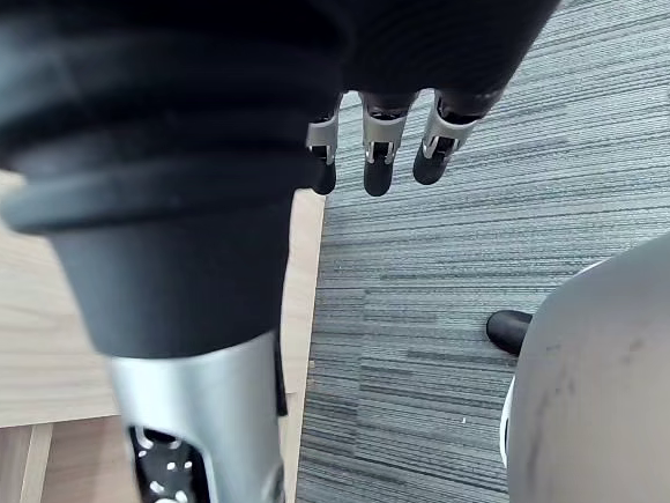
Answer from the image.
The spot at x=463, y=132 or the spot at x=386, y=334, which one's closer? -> Of the spot at x=463, y=132 and the spot at x=386, y=334, the one nearer the lens is the spot at x=463, y=132.
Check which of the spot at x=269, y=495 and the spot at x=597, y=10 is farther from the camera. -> When the spot at x=269, y=495 and the spot at x=597, y=10 are compared by camera distance, the farther is the spot at x=597, y=10.
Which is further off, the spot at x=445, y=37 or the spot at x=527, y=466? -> Between the spot at x=527, y=466 and the spot at x=445, y=37, the one that lies farther from the camera is the spot at x=527, y=466.
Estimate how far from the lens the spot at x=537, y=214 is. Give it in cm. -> The camera is separated from the spot at x=537, y=214 by 59.1 cm.
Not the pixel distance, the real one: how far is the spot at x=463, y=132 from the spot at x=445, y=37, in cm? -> A straight line from the spot at x=463, y=132 to the spot at x=445, y=37 would be 9.0 cm long.
